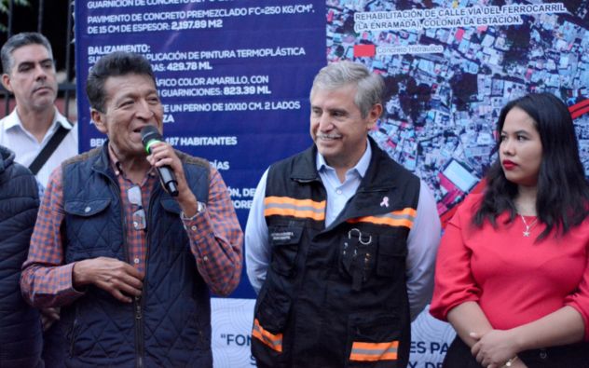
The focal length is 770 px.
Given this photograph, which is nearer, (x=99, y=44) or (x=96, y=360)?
(x=96, y=360)

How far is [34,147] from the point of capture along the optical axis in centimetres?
455

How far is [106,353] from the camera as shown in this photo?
277 centimetres

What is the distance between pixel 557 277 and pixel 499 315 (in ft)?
0.84

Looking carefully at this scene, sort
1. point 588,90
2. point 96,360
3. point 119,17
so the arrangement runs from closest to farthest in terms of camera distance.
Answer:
1. point 96,360
2. point 588,90
3. point 119,17

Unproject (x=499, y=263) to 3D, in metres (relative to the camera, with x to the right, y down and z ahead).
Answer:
(0.77, 0.30, 2.88)

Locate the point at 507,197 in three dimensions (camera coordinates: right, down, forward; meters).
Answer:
(0.84, 0.05, 3.04)

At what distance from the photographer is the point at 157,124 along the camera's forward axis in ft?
9.75

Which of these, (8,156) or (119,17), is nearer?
(8,156)

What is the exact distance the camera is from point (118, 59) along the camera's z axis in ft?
9.67

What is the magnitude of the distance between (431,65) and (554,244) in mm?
1352

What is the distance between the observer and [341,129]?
9.83 ft

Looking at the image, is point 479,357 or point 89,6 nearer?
point 479,357

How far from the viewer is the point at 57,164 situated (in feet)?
14.8

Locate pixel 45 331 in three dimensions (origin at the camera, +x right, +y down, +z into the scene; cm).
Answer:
(-108, 64, 333)

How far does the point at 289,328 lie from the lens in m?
2.98

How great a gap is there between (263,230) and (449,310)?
819mm

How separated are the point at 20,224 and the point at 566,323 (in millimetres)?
2154

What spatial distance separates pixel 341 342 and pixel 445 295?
44 cm

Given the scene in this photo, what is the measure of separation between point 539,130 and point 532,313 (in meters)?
0.70

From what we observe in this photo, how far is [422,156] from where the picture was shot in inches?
154

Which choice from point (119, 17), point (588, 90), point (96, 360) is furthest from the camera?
point (119, 17)

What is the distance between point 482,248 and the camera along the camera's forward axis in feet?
9.63
